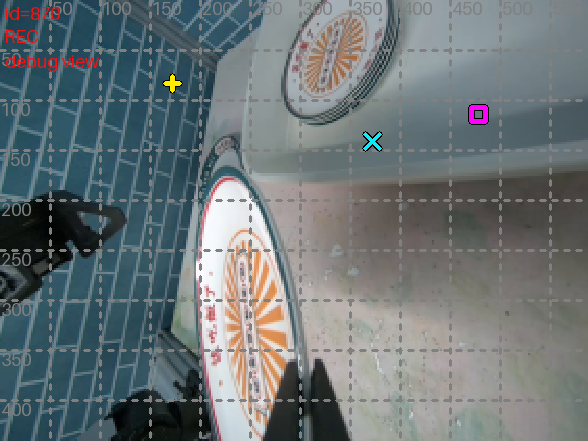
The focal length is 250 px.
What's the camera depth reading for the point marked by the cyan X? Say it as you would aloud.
thirty-two centimetres
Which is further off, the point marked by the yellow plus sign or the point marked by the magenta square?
the point marked by the yellow plus sign
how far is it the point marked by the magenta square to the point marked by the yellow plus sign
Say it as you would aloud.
seventy-two centimetres
